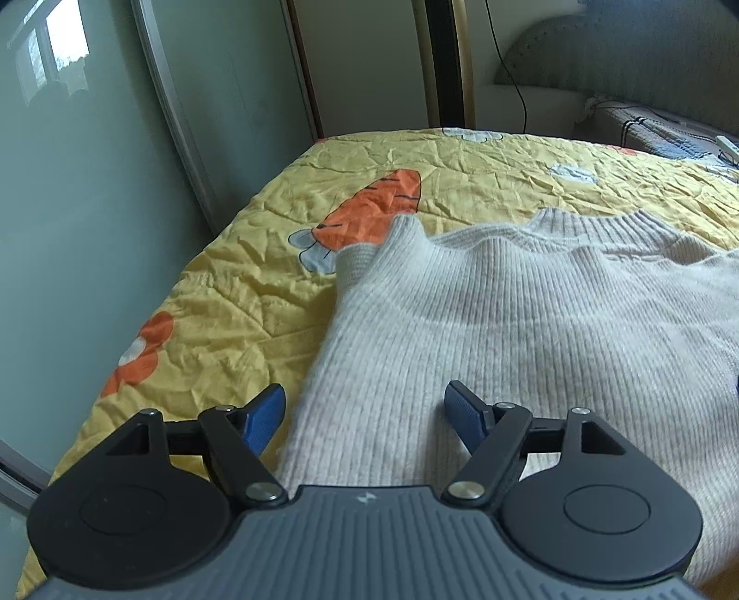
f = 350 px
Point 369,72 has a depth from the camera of 1.13 m.
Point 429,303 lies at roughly 0.21 m from the camera.
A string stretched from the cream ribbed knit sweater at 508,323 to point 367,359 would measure 0.08 m.
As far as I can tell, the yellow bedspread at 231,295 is 0.28 m from the camera.
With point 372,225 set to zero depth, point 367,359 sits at -0.15 m.
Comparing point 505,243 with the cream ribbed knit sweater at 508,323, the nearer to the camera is the cream ribbed knit sweater at 508,323.
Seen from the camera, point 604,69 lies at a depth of 0.85 m.
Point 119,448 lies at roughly 0.07 m from the camera.
